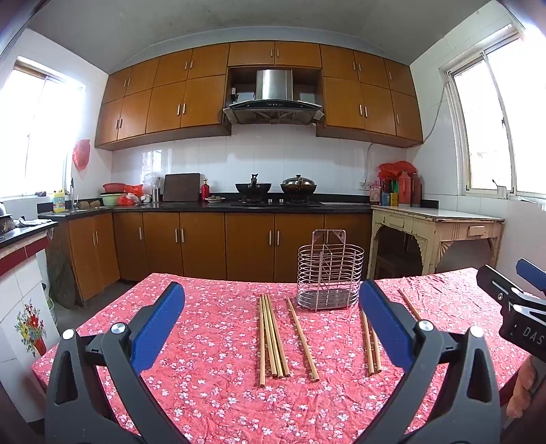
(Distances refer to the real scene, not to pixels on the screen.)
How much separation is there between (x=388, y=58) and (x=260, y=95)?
1516 millimetres

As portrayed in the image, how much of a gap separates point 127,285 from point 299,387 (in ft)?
6.321

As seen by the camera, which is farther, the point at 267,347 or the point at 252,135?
the point at 252,135

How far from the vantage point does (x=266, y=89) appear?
1.612m

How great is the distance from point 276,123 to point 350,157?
2.733ft

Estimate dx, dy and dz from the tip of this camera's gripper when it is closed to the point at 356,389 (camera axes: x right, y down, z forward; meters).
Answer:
(0.110, 0.185, 0.064)

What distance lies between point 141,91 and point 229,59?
0.953 meters

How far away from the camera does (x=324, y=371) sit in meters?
0.238

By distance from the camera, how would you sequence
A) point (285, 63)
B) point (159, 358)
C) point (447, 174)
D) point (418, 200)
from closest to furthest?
point (159, 358), point (447, 174), point (285, 63), point (418, 200)

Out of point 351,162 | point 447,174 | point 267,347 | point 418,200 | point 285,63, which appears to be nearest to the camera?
point 267,347

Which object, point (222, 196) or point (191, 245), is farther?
point (222, 196)

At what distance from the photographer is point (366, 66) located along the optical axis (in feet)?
4.968

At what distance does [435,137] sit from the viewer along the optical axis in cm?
142.4

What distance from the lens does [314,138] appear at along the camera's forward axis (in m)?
1.974

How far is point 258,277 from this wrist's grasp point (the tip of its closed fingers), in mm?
1509

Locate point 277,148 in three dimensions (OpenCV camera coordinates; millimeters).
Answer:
(49, -719, 1988)

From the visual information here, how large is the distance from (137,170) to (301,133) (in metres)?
1.868

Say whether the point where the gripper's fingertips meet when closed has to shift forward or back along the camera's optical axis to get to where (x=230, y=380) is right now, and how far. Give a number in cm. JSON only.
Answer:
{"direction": "forward", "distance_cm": 9.0}

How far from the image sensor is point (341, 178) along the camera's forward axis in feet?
6.647

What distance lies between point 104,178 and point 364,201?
2984 millimetres

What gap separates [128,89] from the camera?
1.521m

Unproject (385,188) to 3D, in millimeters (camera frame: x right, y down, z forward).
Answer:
(1144, -338, 1911)

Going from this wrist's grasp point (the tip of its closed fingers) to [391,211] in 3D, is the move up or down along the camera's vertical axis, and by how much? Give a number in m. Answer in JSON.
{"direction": "up", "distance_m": 0.098}

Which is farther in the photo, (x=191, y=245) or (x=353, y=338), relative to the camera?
(x=191, y=245)

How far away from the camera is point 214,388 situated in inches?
7.91

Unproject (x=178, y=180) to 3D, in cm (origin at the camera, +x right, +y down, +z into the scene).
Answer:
(-95.8, -42.4, 196.3)

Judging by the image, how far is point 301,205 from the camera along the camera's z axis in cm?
162.2
